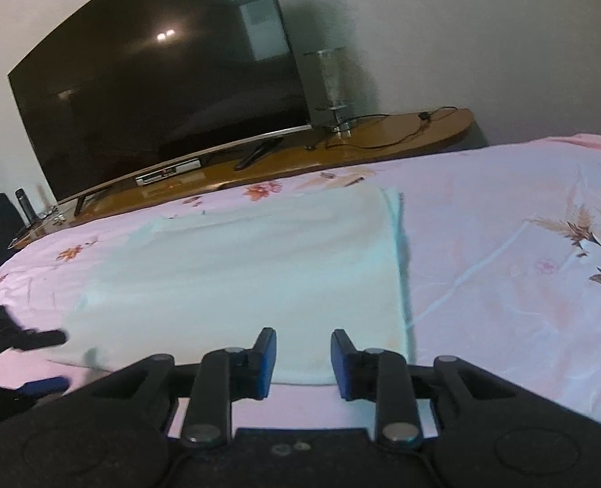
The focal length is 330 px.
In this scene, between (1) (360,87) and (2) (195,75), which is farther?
(1) (360,87)

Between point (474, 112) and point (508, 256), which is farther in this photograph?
point (474, 112)

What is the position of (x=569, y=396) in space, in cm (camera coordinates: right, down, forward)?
(15.8, 8.8, 13.5)

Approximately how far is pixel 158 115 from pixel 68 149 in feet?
1.543

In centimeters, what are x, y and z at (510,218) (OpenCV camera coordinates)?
(21.8, -2.9, 30.0)

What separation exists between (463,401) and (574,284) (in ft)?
0.750

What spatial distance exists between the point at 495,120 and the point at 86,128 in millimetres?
1477

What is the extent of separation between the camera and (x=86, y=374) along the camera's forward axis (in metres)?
0.247

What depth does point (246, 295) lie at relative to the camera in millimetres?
293

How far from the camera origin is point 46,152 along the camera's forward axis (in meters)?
1.079

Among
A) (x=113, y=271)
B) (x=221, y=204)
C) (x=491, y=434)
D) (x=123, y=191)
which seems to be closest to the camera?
(x=491, y=434)

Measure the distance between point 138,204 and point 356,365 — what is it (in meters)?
1.059

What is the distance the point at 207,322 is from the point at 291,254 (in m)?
0.106

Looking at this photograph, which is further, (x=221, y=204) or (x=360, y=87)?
(x=360, y=87)

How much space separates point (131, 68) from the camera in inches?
34.41

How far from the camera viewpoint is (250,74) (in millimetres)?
861

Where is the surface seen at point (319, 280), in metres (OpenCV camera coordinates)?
(0.016, 0.031, 0.286)

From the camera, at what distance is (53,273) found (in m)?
0.474

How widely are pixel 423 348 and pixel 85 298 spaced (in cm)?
39.1

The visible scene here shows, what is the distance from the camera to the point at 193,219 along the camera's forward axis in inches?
18.61

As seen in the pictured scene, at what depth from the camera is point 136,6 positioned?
0.755m

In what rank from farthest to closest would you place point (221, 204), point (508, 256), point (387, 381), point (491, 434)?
point (221, 204)
point (508, 256)
point (387, 381)
point (491, 434)

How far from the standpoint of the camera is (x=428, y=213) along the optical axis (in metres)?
0.341
